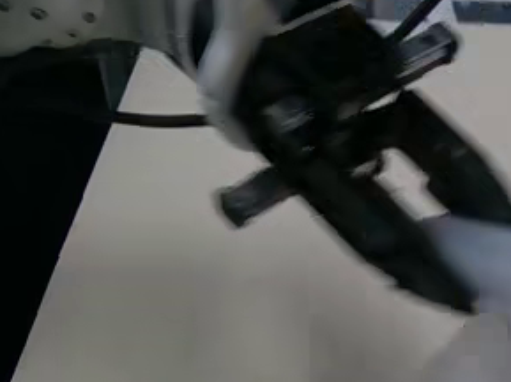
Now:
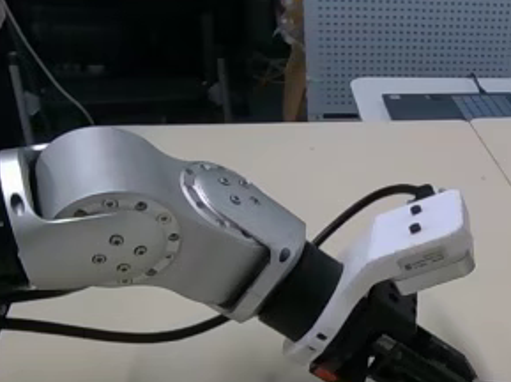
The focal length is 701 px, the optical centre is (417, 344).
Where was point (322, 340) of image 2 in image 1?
moved
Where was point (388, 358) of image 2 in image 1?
moved
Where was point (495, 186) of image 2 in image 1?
out of view
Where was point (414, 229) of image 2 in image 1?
moved
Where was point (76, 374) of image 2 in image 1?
[150, 249]
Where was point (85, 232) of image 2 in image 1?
moved
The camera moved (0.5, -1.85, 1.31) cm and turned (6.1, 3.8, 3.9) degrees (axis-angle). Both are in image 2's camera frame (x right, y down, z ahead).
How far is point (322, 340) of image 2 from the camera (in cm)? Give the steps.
Same point in image 1: it moved, so can't triangulate
Depth ≈ 34.0 cm
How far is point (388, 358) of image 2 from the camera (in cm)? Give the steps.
Same point in image 1: it moved, so can't triangulate
Depth ≈ 36.0 cm
